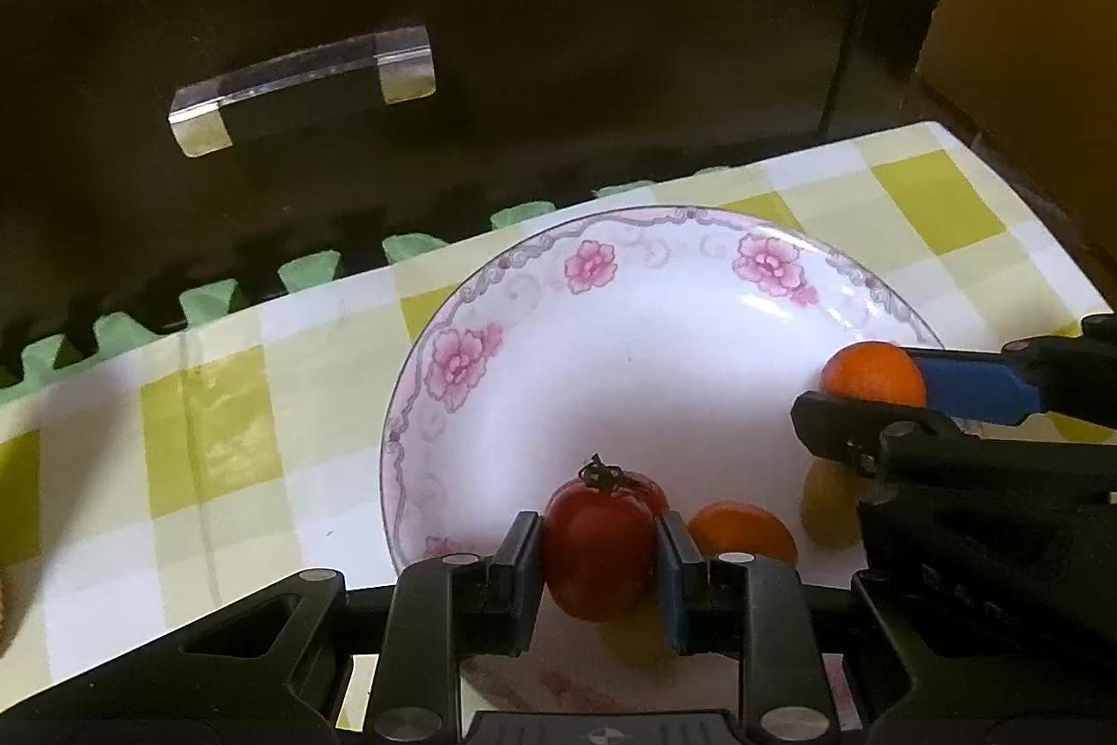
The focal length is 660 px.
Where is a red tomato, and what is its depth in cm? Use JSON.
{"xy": [594, 549], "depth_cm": 13.0}
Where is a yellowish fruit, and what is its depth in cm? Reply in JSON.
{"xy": [832, 504], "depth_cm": 18.3}
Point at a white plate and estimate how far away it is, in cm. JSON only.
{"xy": [450, 355], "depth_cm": 19.9}
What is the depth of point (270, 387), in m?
0.217
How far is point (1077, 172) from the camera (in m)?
0.580
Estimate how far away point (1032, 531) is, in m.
0.082
